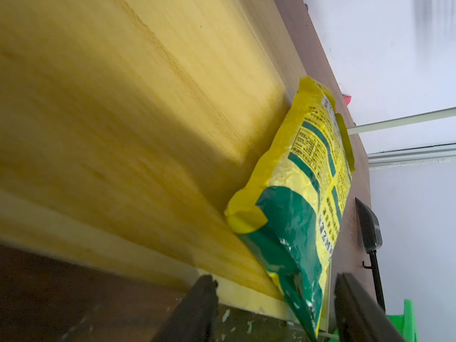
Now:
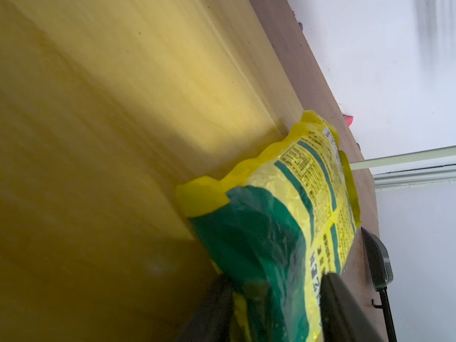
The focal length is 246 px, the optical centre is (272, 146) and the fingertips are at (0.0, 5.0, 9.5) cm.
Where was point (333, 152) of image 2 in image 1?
[332, 121]
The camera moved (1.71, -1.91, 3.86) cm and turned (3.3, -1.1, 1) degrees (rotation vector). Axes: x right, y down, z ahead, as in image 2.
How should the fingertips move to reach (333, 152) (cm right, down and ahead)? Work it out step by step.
In image 1: (332, 121)
Lens distortion: small, but non-square pixels can throw off triangulation
Depth ≈ 16.2 cm
Right of the camera = (x - centre x) · depth / focal length = (333 - 272) · 16.2 / 246 = 4.0 cm
Down from the camera = (y - centre y) · depth / focal length = (152 - 146) · 16.2 / 246 = 0.4 cm
Offset = (right, down, depth) - fingertips = (4.0, 0.4, 16.2) - (0.0, 5.0, 9.5) = (4.0, -4.6, 6.7) cm
Between the fingers? no
